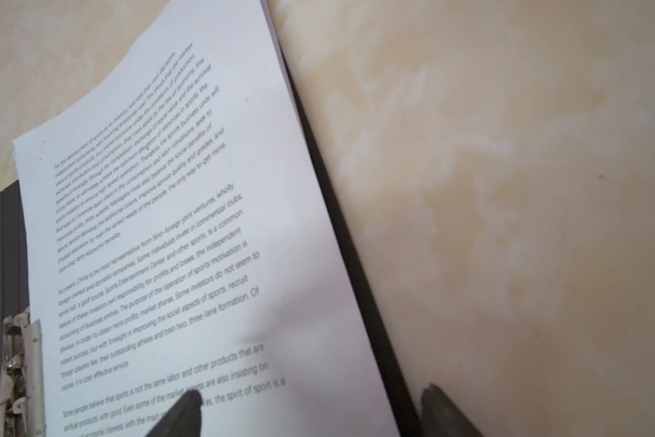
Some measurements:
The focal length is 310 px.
- Starting from the current fingertip position, how should the arm move in the gripper frame to reach the metal clip?
A. 16.6 cm to the left, then 8.9 cm up, then 5.3 cm forward B. 16.6 cm to the right, then 8.9 cm down, then 5.3 cm forward C. 16.6 cm to the right, then 8.9 cm up, then 5.3 cm forward D. 16.6 cm to the left, then 8.9 cm down, then 5.3 cm forward
- D.
